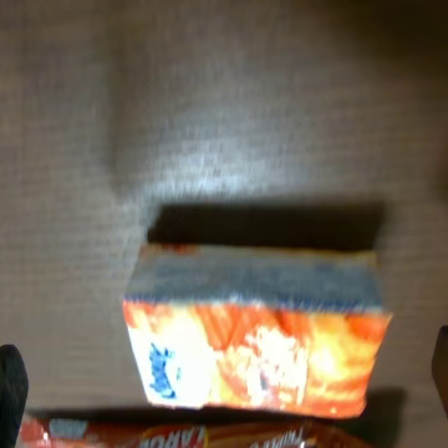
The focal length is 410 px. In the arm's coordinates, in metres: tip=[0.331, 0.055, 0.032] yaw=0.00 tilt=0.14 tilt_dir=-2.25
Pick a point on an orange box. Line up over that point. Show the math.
Orange box: pixel (253, 336)
Where the gripper would land: (224, 321)
Gap right in the image ≈ 0.008 m
Gap up in the image ≈ -0.005 m
Image right, in the arm's axes = (cos(yaw), sin(yaw)) = (cos(0.00), sin(0.00)) = (1.000, 0.000)
Image up, in the arm's axes = (-sin(yaw), cos(yaw)) = (0.000, 1.000)
Move = gap right * image right + gap up * image up = 0.008 * (1.000, 0.000) + (-0.005) * (0.000, 1.000) = (0.008, -0.005) m
New position = tip + move = (0.331, 0.055) + (0.008, -0.005) = (0.339, 0.050) m
Length of the move = sqrt(0.008^2 + (-0.005)^2) = 0.009 m
Lined up already (within 0.02 m)? 0.009 < 0.02, so yes
